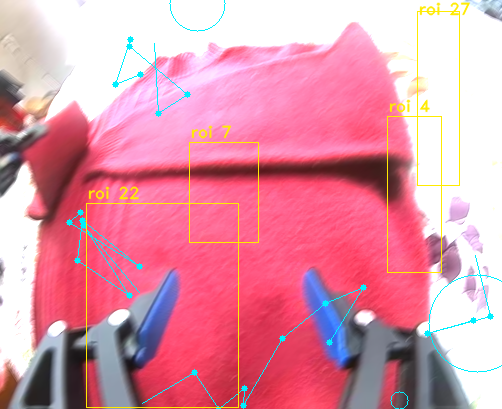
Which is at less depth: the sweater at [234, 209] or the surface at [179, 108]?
sweater at [234, 209]

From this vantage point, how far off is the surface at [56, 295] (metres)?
0.197

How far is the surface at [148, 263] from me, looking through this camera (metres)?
0.176

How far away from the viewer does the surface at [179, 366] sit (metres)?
0.137

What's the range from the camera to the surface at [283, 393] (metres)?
0.114

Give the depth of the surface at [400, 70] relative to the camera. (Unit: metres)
0.158

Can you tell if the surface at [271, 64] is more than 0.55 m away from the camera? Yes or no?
no

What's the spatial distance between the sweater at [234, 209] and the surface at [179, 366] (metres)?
0.132

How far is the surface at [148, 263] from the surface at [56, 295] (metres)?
0.181

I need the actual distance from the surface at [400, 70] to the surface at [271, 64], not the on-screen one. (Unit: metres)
0.143

